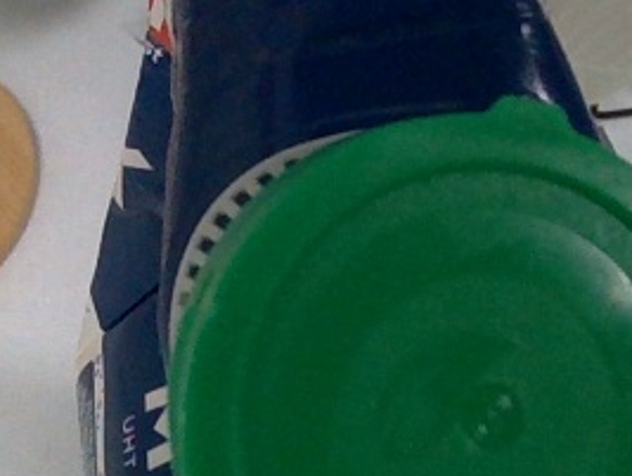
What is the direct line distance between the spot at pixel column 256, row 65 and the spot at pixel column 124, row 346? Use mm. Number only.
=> 53
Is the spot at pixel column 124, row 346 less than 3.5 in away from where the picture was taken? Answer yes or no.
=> No.
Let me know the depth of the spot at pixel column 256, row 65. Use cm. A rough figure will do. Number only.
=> 7
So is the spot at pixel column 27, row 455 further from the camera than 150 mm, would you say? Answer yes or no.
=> Yes.
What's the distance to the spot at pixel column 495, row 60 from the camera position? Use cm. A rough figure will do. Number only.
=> 7
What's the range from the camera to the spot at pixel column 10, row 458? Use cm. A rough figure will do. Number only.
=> 29
